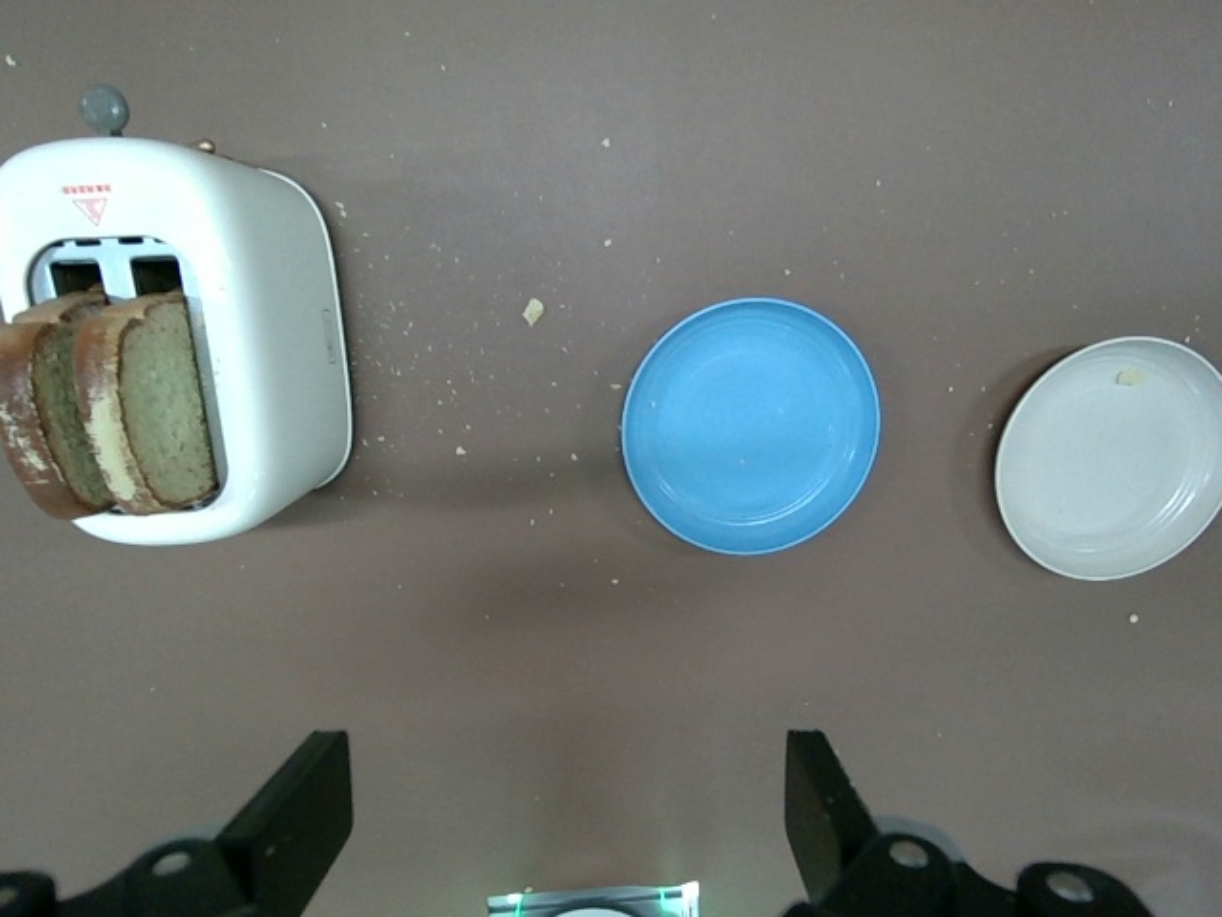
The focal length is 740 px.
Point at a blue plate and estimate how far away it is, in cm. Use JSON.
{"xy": [753, 400], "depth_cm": 57.9}
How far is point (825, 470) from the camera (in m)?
0.594
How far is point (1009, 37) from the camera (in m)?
0.532
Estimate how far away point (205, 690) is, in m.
0.619
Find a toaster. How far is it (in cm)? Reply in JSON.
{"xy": [128, 214], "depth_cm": 38.3}
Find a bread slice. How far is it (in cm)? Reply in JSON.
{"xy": [138, 373], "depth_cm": 35.2}
